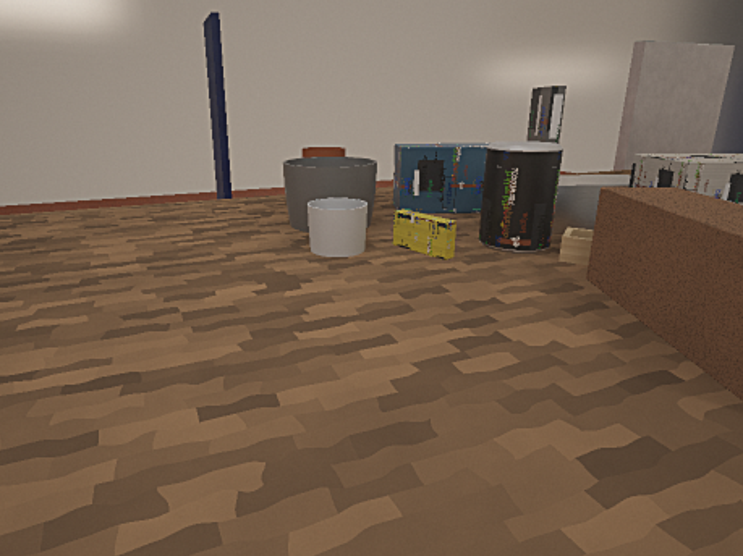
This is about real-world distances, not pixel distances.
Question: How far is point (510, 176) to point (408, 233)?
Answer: 4.6 inches

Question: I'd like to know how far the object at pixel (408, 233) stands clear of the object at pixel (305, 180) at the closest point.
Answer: 2.6 inches

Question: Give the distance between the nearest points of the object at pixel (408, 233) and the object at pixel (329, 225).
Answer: 1.3 inches

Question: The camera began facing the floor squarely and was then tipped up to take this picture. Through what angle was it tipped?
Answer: 70 deg

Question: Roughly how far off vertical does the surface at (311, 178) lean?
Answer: 2 deg

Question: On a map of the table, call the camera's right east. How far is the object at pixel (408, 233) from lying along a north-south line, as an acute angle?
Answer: 44 deg

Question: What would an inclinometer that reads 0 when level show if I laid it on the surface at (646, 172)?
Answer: 90 deg

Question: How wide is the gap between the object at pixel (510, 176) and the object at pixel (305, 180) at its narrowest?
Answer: 5.2 inches

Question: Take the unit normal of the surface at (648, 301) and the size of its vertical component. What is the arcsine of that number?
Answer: 0 deg

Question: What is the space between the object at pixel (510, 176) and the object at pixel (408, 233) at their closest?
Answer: 2.0 inches

